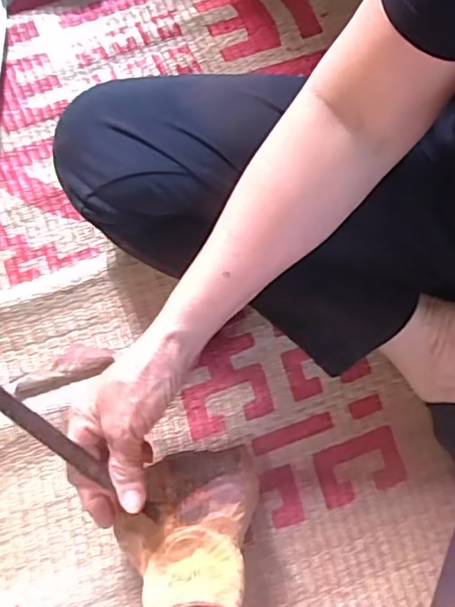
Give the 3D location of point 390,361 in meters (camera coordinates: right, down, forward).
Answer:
(0.143, 0.046, 0.506)

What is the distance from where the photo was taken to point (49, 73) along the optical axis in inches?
21.11

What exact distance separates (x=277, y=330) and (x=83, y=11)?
39.1 cm

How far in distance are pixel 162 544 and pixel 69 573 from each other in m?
0.107

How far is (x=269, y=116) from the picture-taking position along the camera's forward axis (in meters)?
0.397

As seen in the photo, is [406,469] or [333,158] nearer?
[333,158]

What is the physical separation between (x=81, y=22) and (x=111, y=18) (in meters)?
0.032

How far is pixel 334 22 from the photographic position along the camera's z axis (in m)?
0.547

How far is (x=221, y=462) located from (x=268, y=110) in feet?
0.904

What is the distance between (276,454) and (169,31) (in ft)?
1.398

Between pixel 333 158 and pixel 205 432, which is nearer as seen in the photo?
pixel 333 158

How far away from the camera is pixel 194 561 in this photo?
0.424 meters

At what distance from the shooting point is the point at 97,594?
19.20 inches

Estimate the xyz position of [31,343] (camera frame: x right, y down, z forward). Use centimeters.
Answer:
(-17.5, 3.1, 50.9)

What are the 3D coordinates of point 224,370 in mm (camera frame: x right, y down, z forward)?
(-3, 55, 511)

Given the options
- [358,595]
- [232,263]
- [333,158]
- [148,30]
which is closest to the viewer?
[333,158]

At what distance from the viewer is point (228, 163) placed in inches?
15.58

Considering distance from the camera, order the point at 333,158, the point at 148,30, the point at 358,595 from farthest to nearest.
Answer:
1. the point at 148,30
2. the point at 358,595
3. the point at 333,158

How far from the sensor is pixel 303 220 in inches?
14.32

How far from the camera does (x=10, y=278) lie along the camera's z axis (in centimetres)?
51.6

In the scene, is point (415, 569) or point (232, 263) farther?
point (415, 569)

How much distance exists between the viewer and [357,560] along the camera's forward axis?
19.53 inches

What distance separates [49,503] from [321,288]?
28.7cm
